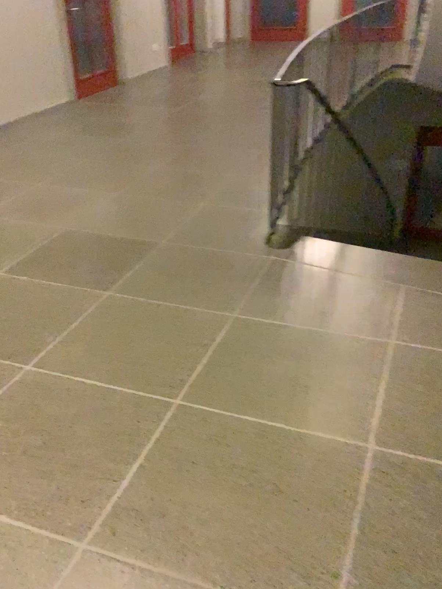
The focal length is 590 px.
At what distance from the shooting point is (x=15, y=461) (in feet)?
6.44

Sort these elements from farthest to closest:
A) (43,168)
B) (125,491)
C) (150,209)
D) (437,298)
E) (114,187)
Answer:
(43,168)
(114,187)
(150,209)
(437,298)
(125,491)

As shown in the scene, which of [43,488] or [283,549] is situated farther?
[43,488]

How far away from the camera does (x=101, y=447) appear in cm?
202

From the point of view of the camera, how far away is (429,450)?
198 centimetres

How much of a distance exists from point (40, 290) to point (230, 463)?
1.57 metres

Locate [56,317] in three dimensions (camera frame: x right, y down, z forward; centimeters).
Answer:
(-78, 11, 278)

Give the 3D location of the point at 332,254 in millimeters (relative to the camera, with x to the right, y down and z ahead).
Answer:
(629, -227, 3330)

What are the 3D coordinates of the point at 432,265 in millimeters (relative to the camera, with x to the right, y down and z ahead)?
(1131, -157, 3182)

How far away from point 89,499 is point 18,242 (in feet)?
7.08

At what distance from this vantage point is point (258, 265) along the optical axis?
3.24 meters

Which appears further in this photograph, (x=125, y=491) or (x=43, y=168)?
(x=43, y=168)

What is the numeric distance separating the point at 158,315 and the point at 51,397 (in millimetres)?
714

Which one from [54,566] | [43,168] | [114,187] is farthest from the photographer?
[43,168]

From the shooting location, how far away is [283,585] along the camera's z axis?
1.56 metres

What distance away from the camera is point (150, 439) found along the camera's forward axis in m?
2.05

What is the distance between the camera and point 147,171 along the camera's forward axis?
15.4 feet

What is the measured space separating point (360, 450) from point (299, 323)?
0.82 metres

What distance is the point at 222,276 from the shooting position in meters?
3.13

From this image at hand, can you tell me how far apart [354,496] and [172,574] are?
604 mm

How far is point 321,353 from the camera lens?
2486 mm

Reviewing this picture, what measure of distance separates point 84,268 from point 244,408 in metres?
1.47

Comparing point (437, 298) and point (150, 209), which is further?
point (150, 209)
